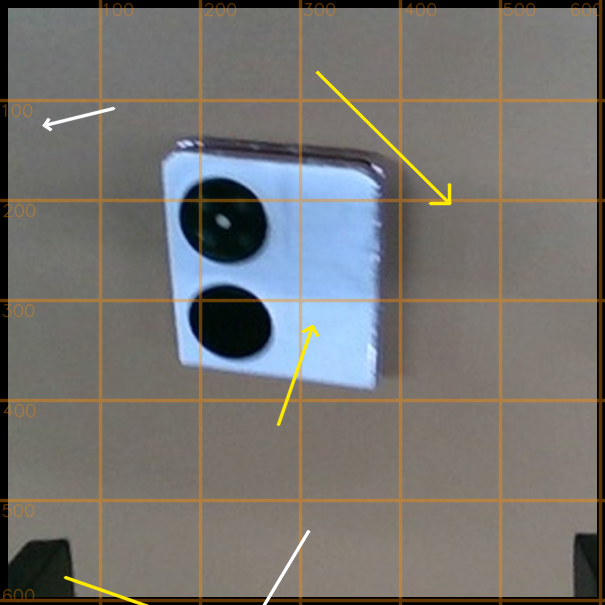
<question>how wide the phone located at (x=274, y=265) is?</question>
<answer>Best guess: 0.075 meters.</answer>
